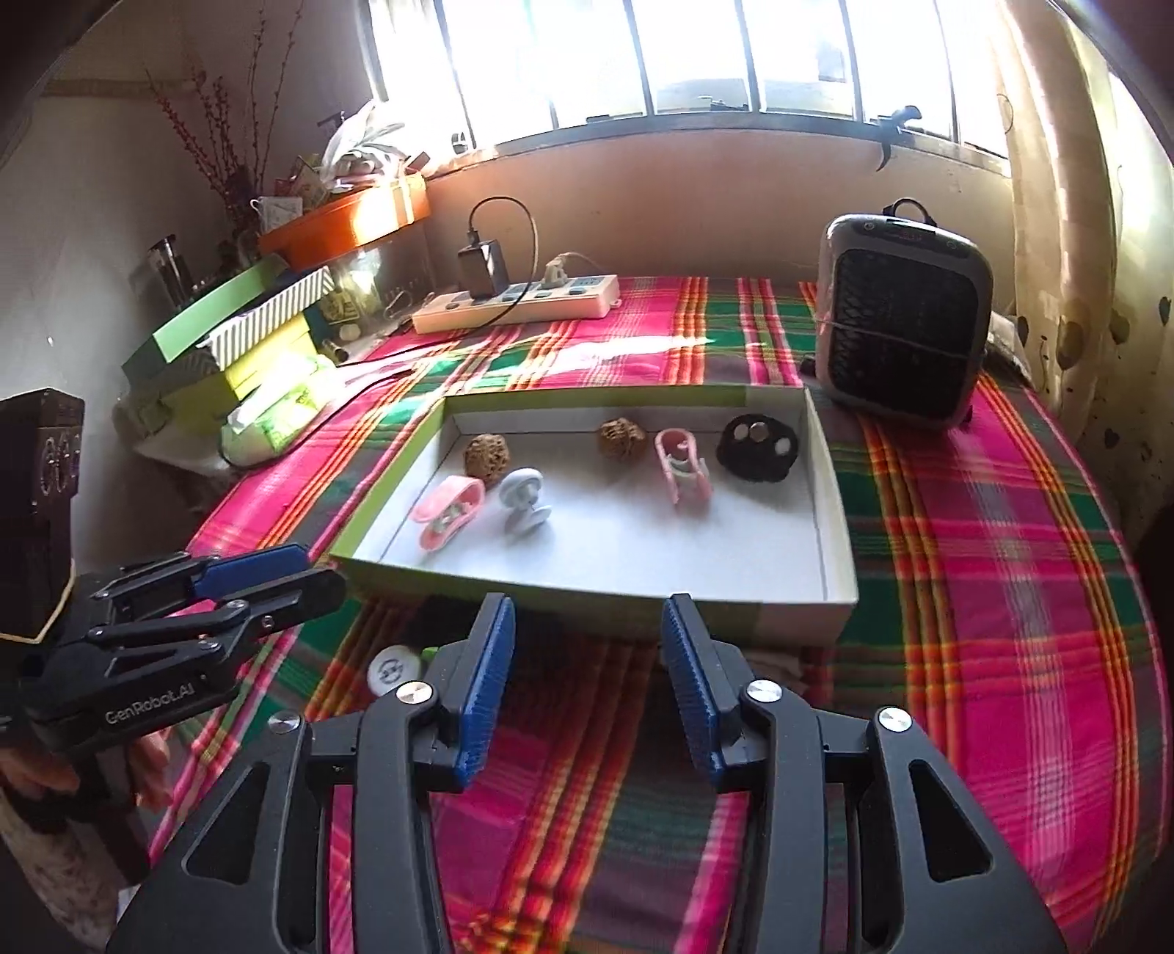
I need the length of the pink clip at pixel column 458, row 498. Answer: I'd say 4.5 centimeters.
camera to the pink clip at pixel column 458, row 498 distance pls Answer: About 25.7 centimeters.
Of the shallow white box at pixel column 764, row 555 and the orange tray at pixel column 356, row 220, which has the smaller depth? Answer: It's the shallow white box.
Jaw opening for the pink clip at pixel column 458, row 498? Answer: Somewhere near 2.6 centimeters.
